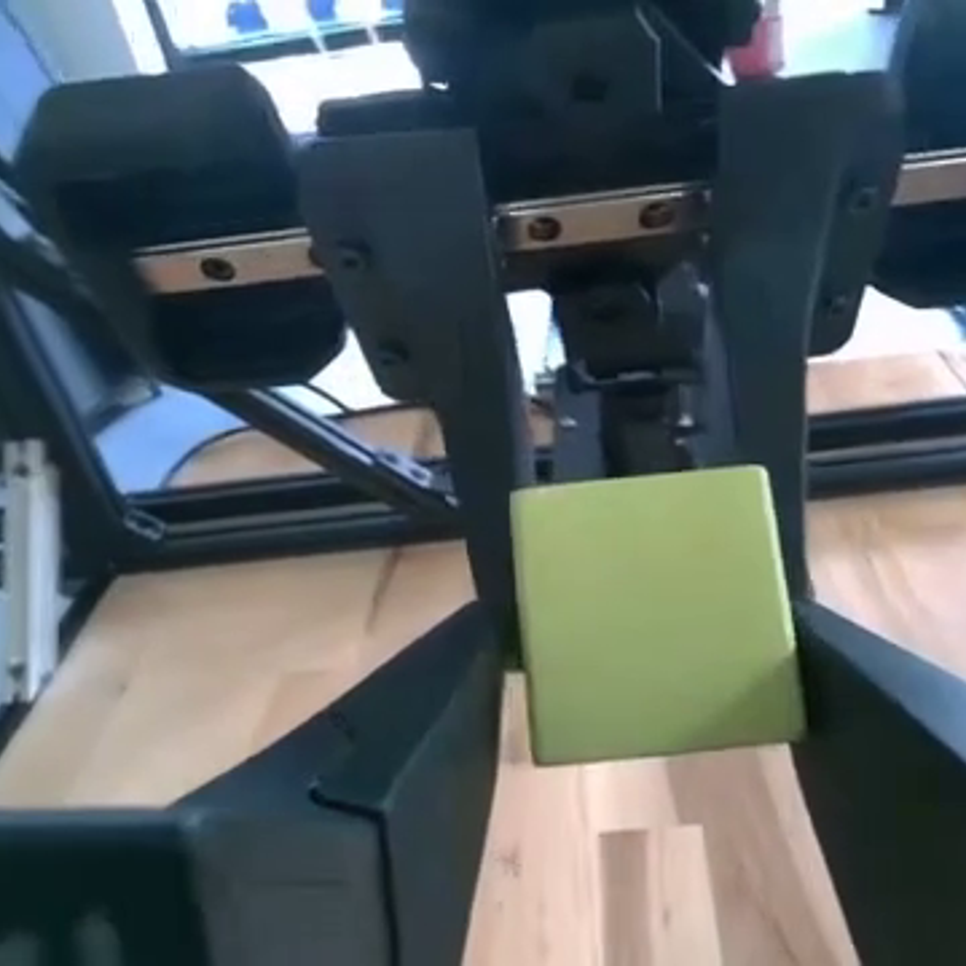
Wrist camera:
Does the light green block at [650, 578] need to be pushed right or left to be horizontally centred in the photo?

left

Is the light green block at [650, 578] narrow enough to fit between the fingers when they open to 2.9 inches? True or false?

true

